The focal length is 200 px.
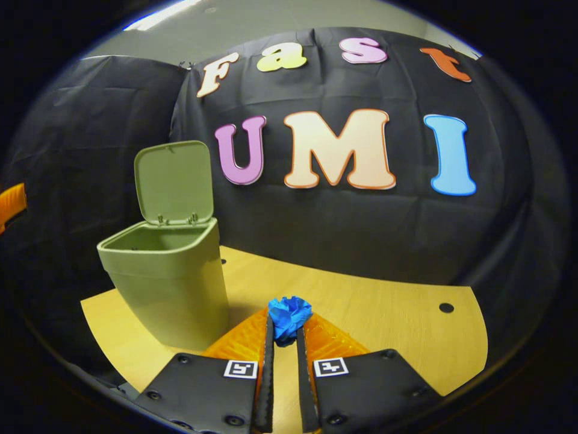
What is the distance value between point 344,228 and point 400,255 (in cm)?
24.6

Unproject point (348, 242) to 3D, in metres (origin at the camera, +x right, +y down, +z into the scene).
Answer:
(0.221, 0.104, 0.684)

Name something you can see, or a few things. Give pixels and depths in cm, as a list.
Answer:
- wooden desk (380, 313): 45.8 cm
- blue crumpled paper (288, 317): 10.8 cm
- bin (167, 279): 23.2 cm

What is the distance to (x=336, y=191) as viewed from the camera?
0.660 meters

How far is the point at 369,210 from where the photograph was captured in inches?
24.65

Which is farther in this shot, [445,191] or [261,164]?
[261,164]

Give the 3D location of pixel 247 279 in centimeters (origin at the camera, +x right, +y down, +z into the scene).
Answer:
(-15.5, 26.6, 67.0)

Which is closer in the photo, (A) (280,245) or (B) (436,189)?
(B) (436,189)

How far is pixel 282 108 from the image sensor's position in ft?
2.197

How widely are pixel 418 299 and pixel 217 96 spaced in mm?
1371

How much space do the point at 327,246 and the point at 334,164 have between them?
349 millimetres

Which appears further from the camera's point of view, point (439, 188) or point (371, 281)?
point (371, 281)

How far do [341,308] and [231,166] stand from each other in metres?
0.790

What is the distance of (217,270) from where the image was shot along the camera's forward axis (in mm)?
358

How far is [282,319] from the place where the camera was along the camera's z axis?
0.348ft

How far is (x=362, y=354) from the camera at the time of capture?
0.064 m

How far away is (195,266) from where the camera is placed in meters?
0.261

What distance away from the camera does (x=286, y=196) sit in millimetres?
750
